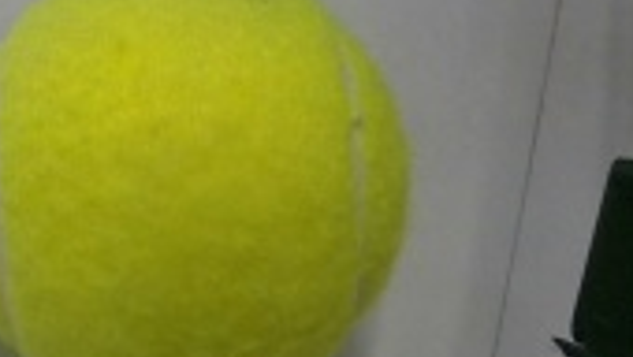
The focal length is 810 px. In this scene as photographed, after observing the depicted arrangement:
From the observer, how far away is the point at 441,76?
0.666 feet

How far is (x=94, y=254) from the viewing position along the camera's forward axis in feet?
0.29

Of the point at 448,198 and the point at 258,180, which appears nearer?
the point at 258,180

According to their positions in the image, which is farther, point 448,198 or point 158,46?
point 448,198

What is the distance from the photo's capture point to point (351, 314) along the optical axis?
106mm

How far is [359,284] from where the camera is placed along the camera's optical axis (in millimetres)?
105

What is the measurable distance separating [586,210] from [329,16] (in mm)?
104

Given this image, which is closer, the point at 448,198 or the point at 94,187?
the point at 94,187

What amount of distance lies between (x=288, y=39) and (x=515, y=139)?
11.0cm

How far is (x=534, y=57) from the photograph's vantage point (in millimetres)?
217

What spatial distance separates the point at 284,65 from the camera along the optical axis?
0.10 metres

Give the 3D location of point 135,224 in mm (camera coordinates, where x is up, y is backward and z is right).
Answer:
(-5, -88, -20)

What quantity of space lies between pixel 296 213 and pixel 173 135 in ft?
0.06

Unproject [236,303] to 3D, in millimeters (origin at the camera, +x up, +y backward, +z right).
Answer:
(-14, -93, -9)

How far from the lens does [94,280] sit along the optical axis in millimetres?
89

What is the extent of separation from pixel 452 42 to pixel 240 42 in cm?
12.3

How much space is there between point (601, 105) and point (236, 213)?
5.75 inches

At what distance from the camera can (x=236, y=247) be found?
9.1 cm

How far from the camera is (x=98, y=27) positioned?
95 millimetres

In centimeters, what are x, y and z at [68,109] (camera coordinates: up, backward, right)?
(0.8, -9.0, -2.8)
